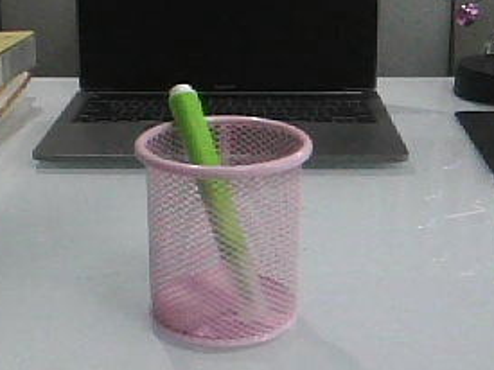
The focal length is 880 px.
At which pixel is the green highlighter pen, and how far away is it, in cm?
(196, 126), 46.8 cm
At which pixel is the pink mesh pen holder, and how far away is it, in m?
(225, 193), 0.420 m
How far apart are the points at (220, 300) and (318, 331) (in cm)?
6.6
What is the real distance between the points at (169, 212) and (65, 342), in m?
0.09
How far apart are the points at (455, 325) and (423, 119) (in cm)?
40.8
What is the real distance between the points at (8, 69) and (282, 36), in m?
0.27
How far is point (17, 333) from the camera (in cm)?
47.4
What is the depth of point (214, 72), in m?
0.89
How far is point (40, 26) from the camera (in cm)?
124.1
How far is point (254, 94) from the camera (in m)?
0.89
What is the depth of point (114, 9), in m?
0.88
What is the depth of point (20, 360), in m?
0.45
